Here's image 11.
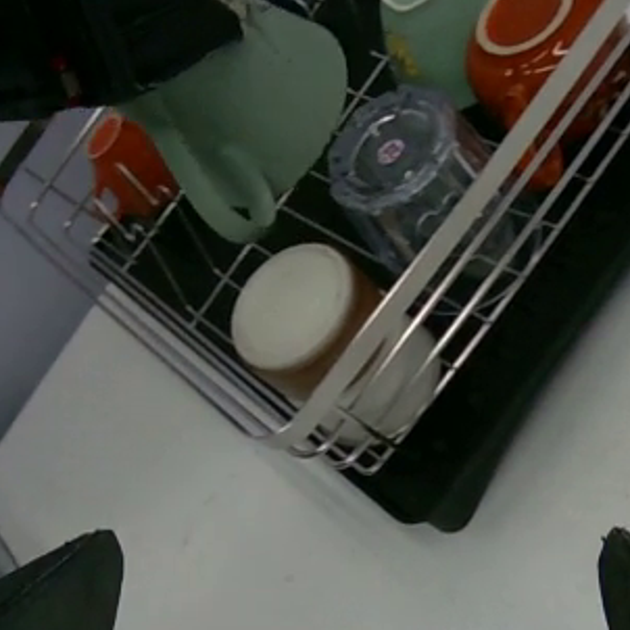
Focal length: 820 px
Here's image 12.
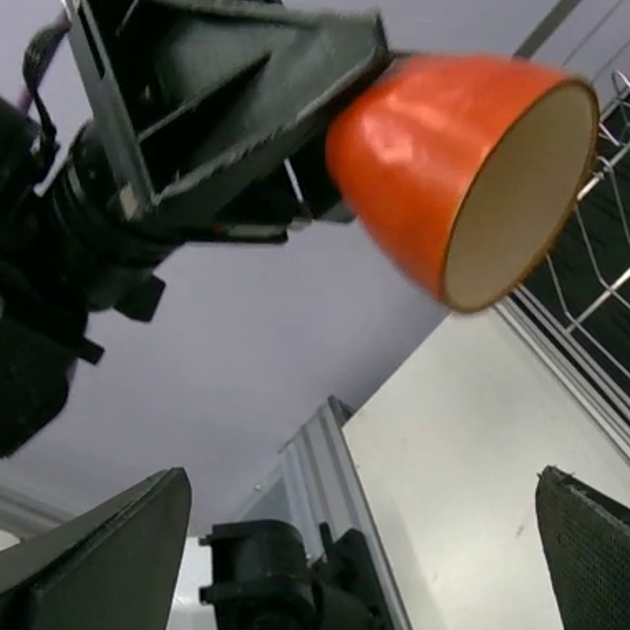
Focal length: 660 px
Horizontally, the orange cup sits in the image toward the right.
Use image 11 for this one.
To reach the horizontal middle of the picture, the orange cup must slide right.
